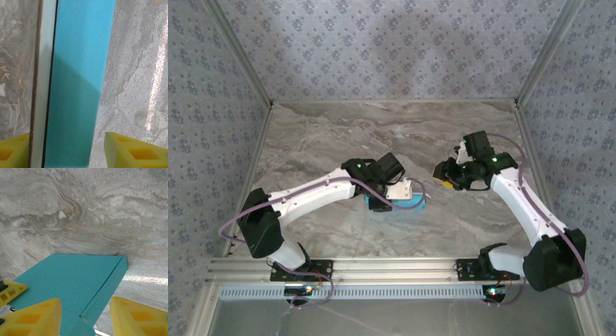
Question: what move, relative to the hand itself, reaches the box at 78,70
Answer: 0.3 centimeters to the right / 4.7 centimeters up / 0.0 centimeters forward

